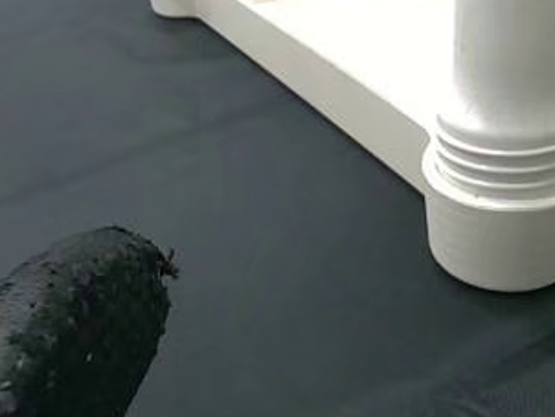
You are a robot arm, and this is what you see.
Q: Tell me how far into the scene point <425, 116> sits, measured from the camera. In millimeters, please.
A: 254
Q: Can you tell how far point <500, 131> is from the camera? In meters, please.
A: 0.196
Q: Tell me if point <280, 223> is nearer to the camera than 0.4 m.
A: Yep.
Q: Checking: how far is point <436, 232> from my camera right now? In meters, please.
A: 0.229
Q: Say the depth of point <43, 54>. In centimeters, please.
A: 45.3
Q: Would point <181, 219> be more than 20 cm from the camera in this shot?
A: Yep.
